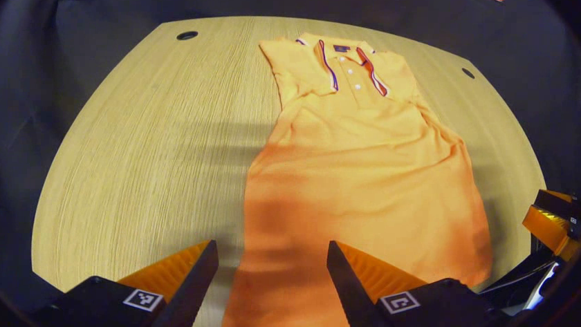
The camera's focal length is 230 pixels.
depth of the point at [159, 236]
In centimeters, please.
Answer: 20.8 centimeters
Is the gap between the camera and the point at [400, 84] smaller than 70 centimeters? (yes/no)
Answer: yes
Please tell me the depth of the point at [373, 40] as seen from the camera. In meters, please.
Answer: 0.500 meters
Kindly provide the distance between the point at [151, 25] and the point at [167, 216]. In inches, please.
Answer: 25.4 inches
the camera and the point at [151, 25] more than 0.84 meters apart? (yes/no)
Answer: no
